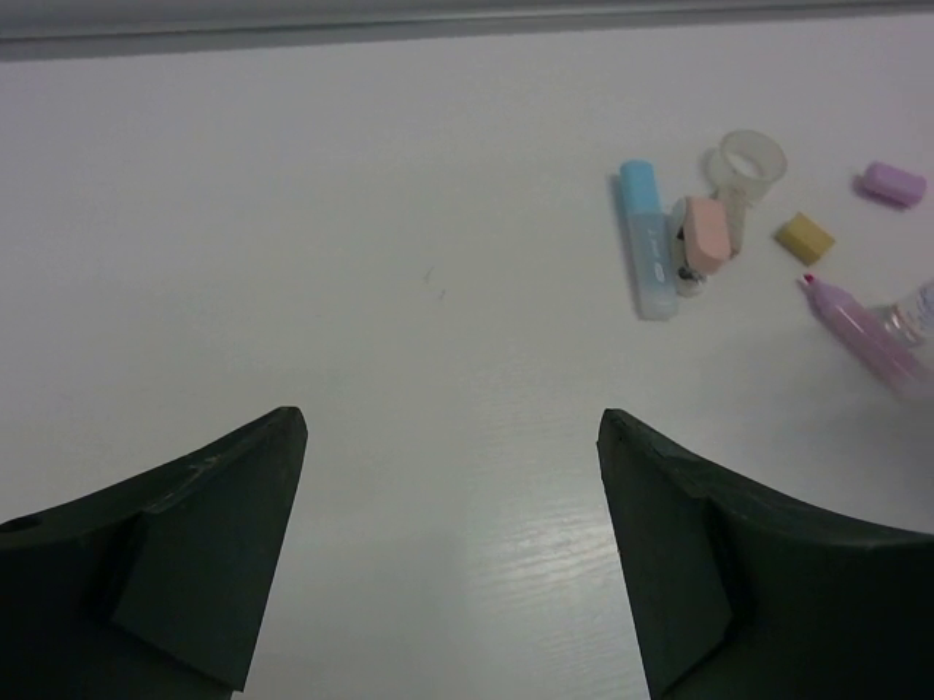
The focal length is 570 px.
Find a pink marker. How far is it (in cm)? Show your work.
Location: (854, 324)
Edges: (851, 350), (879, 322)
Size in pixels = √((879 − 851)² + (350 − 322)²) = 40 px
Actual size ≈ 2.7 cm
Depth = focal length × actual size / size in pixels = 570 × 2.7 / 40 = 38.5 cm
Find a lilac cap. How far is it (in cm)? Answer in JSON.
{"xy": [902, 188], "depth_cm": 41.0}
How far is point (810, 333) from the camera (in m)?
0.372
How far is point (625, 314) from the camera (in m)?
0.364
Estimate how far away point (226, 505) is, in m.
0.105
